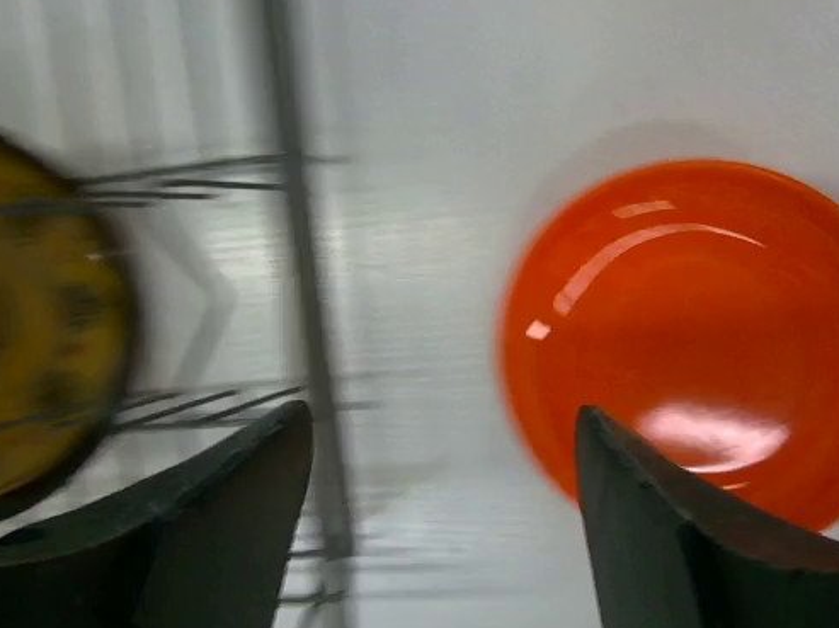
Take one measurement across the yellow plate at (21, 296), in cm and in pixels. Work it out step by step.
Actual size: about 14.3 cm
Edges: (22, 150), (22, 508)
Size in the image = 508 - 150 = 358 px
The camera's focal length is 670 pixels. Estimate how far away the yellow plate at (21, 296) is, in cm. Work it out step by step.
Distance from the camera = focal length * actual size / size in the image = 670 * 14.3 / 358 = 26.8 cm
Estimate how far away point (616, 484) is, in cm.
11.0
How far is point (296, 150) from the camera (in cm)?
28.7
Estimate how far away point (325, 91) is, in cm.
28.2
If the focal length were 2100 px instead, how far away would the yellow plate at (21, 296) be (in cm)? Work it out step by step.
Distance from the camera = focal length * actual size / size in the image = 2100 * 14.3 / 358 = 83.9 cm
